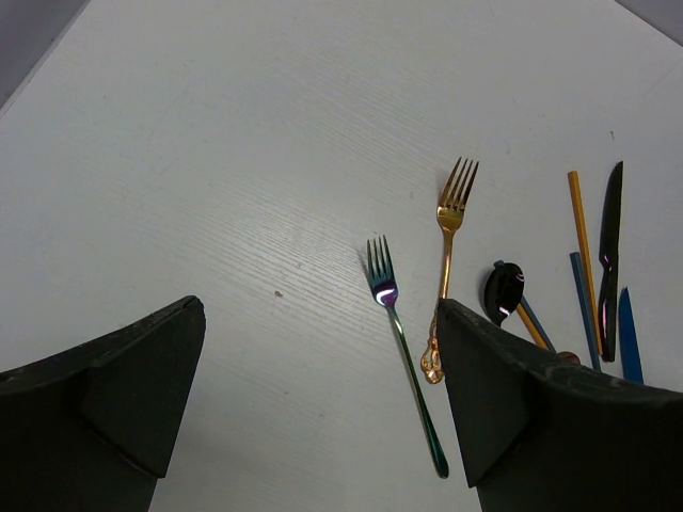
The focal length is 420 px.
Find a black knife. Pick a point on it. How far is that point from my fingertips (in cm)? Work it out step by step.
Where the fingertips would meet: at (318, 307), depth ≈ 14.9 cm
Black knife: at (613, 197), depth ≈ 44.1 cm
Forward = object depth - fingertip depth = 44.1 - 14.9 = 29.2 cm
Right of the fingertips ≈ 30.3 cm
Down from the fingertips ≈ -8.3 cm
Total distance = sqrt(forward^2 + right^2 + down^2) = sqrt(29.2^2 + 30.3^2 + (-8.3)^2) = 42.9 cm
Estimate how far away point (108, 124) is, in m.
0.33
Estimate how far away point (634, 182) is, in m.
0.45
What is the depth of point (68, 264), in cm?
31.2
